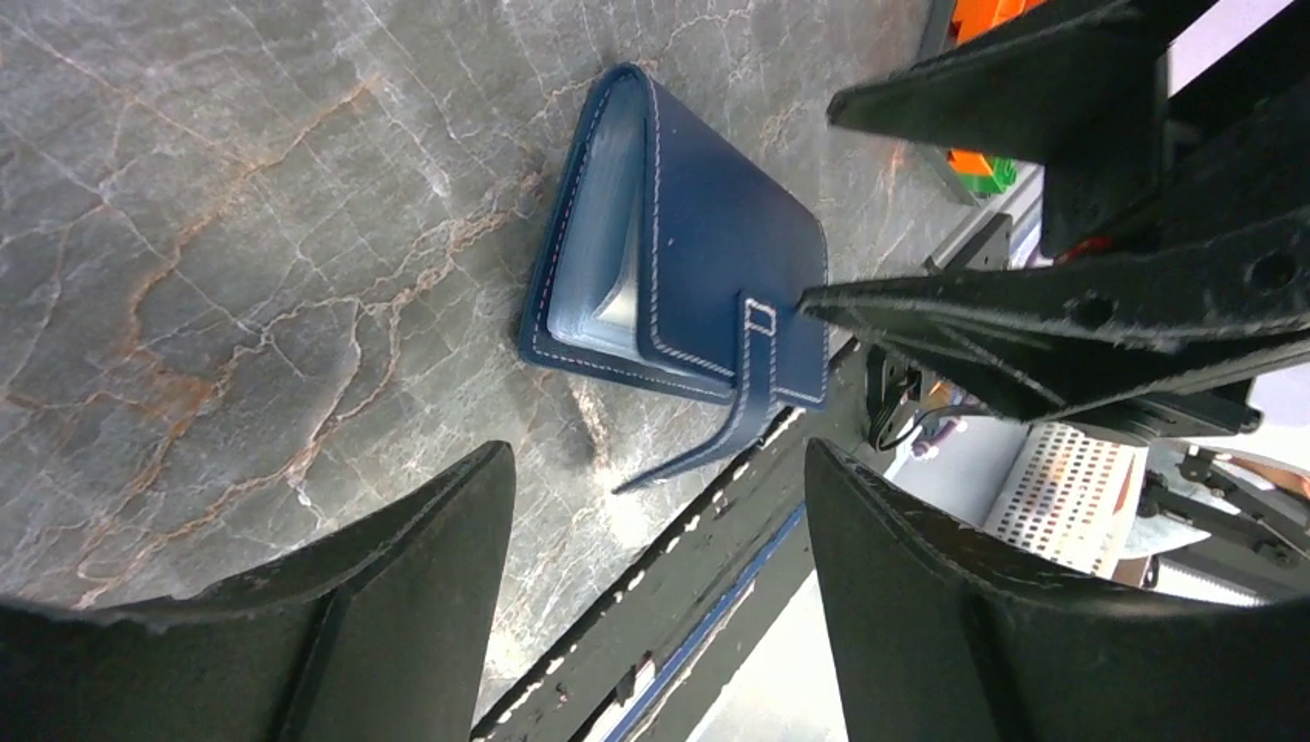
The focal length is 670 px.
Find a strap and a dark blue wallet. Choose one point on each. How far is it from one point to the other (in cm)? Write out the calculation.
Strap: pixel (757, 362), depth ≈ 18.6 cm
Dark blue wallet: pixel (685, 251), depth ≈ 16.6 cm
Difference across the image ≈ 3.4 cm
Depth difference = 18.6 - 16.6 = 2.0 cm
Distance = √(difference across the image² + depth difference²) = √(3.4² + 2.0²) = 3.9 cm
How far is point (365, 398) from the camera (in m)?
0.147
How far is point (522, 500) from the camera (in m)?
0.192
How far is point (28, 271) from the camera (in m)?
0.100
